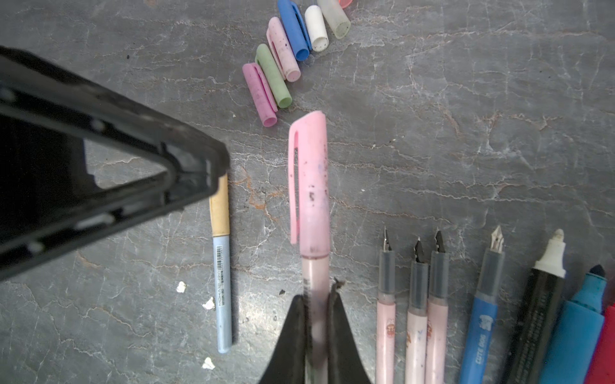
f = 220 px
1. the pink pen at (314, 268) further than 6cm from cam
yes
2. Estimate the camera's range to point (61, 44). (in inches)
10.4in
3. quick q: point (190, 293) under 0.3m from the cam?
yes
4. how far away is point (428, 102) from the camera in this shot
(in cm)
17.1cm
